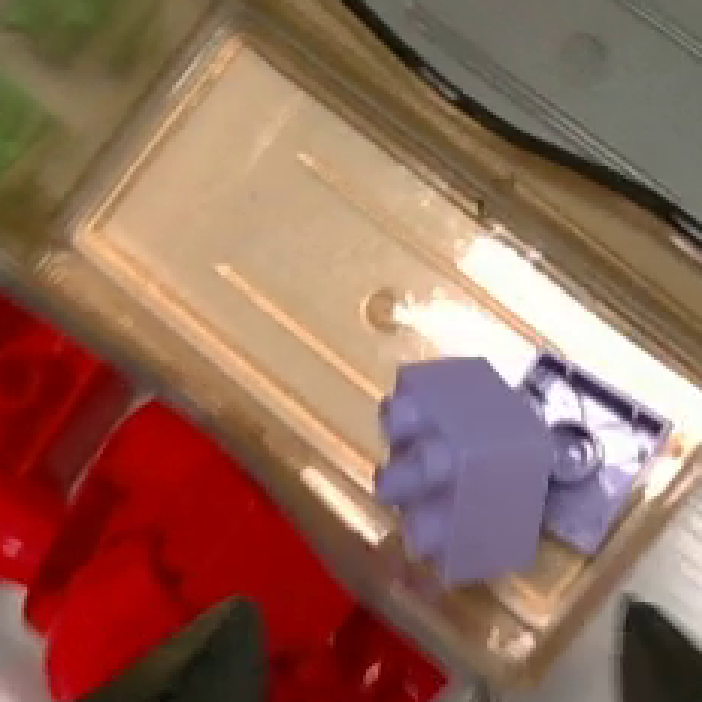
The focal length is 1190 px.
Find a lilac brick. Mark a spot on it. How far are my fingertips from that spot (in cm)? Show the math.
Where the fingertips would meet: pixel (437, 631), depth ≈ 14.9 cm
Lilac brick: pixel (470, 464), depth ≈ 21.8 cm
Forward = object depth - fingertip depth = 21.8 - 14.9 = 6.9 cm
Right of the fingertips ≈ 0.3 cm
Down from the fingertips ≈ -2.3 cm
Straight-line distance = sqrt(forward^2 + right^2 + down^2) = sqrt(6.9^2 + 0.3^2 + (-2.3)^2) = 7.3 cm
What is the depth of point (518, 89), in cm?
27.1
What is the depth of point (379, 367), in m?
0.273
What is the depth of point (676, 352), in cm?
26.6
